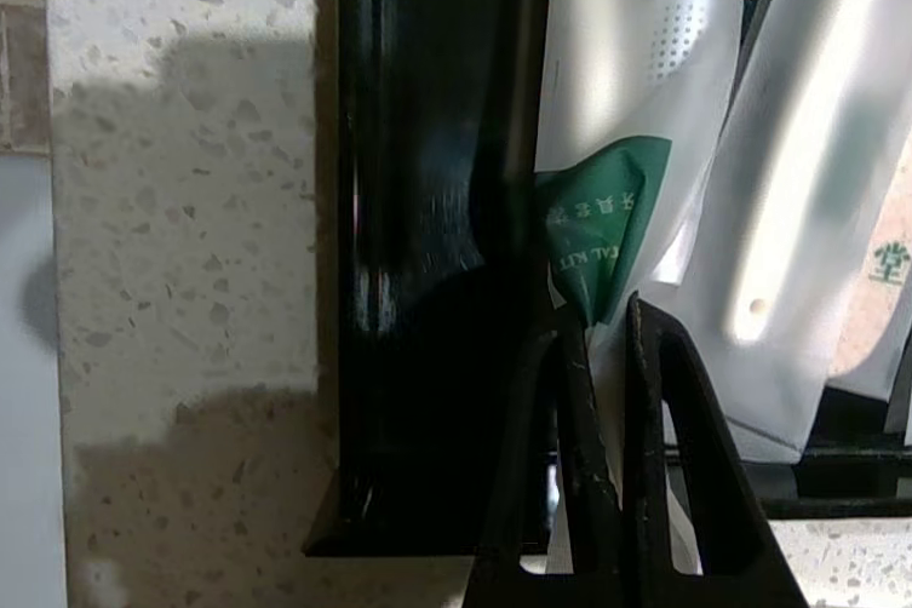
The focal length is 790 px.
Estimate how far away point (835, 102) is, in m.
0.162
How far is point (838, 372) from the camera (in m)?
0.181
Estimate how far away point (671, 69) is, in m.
0.149
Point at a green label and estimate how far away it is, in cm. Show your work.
Location: (617, 155)
Endpoints: (563, 298), (613, 143)
Span in pixels = sqrt((613 - 563)^2 + (298 - 143)^2) = 163 px
Real span ≈ 3.1 cm
Distance from the camera = focal length * real span / span in pixels = 790 * 3.1 / 163 = 15.0 cm
